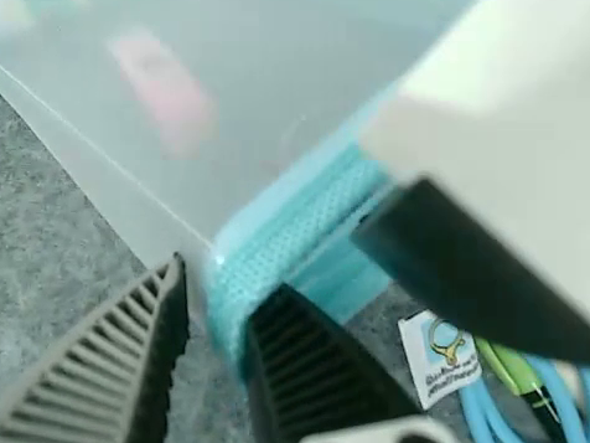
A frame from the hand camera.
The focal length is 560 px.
[request] If you stretched a string from the spot at <101, 429> straight to the paper tag at pixel <438, 355>, how long would it be? Tell me briefly.
[reply] Approximately 13.4 cm.
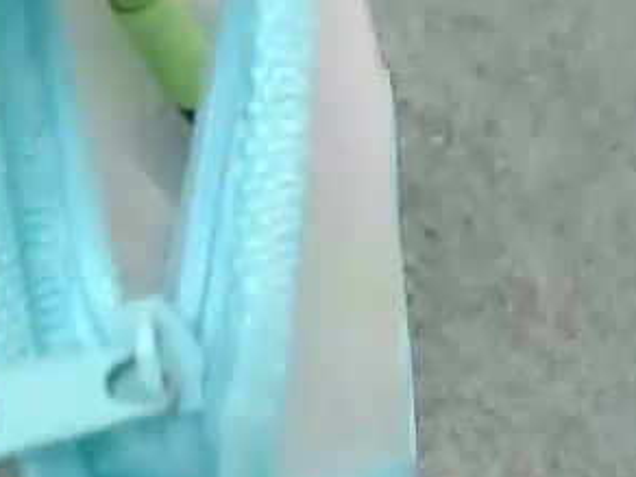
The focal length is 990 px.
[request] If you stretched a string from the spot at <519, 362> straight to the spot at <571, 208>, how long would it be? Tell me briefly.
[reply] Approximately 6.4 cm.
